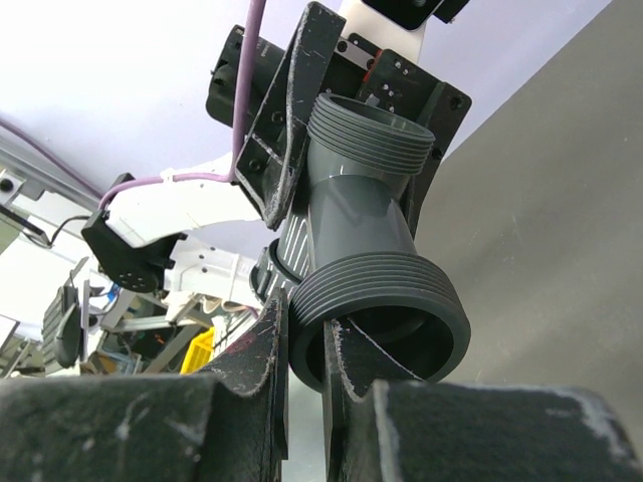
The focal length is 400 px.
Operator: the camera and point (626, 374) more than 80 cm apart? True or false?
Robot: false
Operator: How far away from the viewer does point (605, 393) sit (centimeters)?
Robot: 35.6
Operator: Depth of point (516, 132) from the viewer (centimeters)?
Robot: 61.7
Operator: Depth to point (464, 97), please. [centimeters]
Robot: 22.9
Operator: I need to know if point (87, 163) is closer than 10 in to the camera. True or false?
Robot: false
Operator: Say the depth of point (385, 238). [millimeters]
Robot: 145
